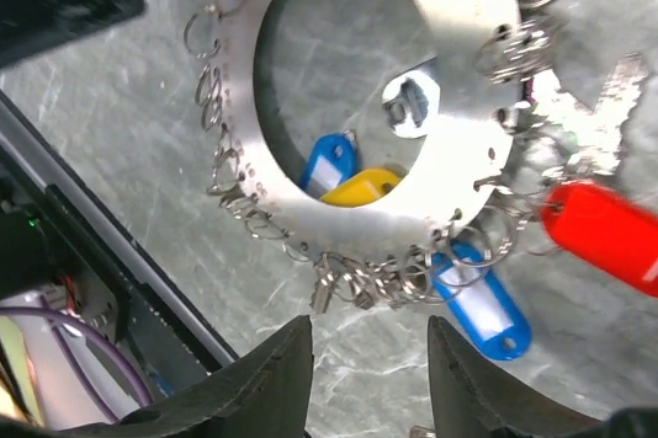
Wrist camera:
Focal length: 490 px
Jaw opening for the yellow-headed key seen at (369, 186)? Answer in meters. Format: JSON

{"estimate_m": 0.011}

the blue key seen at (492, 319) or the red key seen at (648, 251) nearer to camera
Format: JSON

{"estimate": "red key"}

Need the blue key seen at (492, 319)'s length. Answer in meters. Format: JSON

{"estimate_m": 0.042}

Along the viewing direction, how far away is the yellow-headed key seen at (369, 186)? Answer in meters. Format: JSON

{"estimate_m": 0.183}

